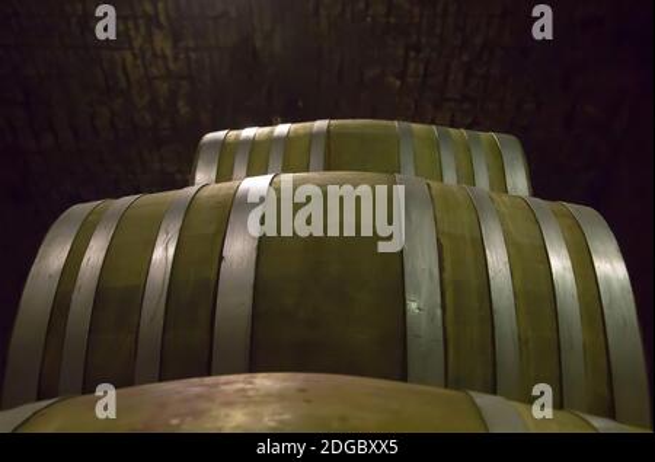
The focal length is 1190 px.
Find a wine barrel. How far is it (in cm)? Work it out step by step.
Pixel: (367, 152)
Edges: (198, 149), (524, 158)
Size in pixels = sqrt((524 - 198)^2 + (158 - 149)^2) = 326 px
Real size: about 92.0 cm
Depth = focal length * real size / size in pixels = 1190 * 92.0 / 326 = 335.8 cm
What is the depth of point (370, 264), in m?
2.42
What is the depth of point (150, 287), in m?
2.49
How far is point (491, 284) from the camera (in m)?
2.45
